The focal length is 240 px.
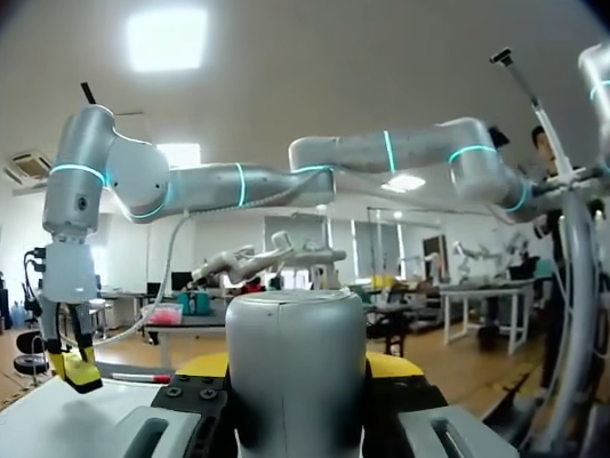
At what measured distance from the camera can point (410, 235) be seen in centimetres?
488.1

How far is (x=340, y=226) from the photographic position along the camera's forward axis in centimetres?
509.4

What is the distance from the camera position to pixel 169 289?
3946 millimetres

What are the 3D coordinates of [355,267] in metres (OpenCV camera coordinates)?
(1.061, 0.801, 4.922)

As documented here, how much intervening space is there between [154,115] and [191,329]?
2194 millimetres

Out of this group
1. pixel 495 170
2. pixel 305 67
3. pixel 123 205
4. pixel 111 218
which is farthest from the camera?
pixel 111 218

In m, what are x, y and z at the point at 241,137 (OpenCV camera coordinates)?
(-0.757, -1.116, 2.714)

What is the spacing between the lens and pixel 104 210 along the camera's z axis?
145.13 inches

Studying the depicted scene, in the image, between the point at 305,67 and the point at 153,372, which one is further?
the point at 305,67

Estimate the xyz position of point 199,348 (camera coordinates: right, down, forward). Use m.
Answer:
(-1.410, 1.563, 2.699)

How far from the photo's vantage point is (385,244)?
4697 mm

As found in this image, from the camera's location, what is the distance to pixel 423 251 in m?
4.824

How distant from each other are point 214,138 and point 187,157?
53.4 cm

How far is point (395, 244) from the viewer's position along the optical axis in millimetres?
4772

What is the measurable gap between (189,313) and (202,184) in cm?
137.8

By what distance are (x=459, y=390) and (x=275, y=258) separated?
1839mm

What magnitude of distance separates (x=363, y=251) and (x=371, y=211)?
0.843 metres

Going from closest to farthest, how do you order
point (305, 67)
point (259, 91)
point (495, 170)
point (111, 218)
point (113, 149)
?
point (113, 149) < point (495, 170) < point (305, 67) < point (259, 91) < point (111, 218)

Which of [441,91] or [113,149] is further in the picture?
[441,91]

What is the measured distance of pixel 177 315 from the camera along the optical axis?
1129mm

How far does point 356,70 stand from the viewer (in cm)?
174.4

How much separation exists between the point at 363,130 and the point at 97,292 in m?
5.299

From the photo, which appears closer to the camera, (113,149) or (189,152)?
(113,149)
